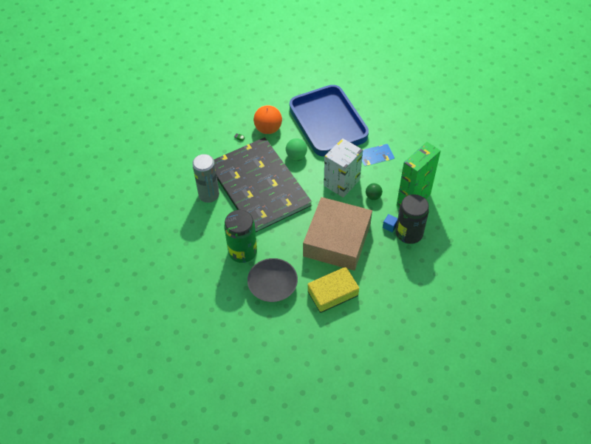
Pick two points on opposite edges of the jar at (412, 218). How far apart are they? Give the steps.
Physical size ≈ 6.7 cm
Edges: (398, 216), (426, 221)
Apparent size = √((426 - 398)² + (221 - 216)²) = 28 px
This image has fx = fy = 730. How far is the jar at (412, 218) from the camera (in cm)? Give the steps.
Depth = focal length × physical size / apparent size = 730 × 6.7 / 28 = 174.7 cm
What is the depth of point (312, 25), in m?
2.240
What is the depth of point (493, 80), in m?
2.098
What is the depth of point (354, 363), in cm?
160.5
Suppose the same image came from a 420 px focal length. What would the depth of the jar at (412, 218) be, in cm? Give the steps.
Depth = focal length × physical size / apparent size = 420 × 6.7 / 28 = 100.5 cm
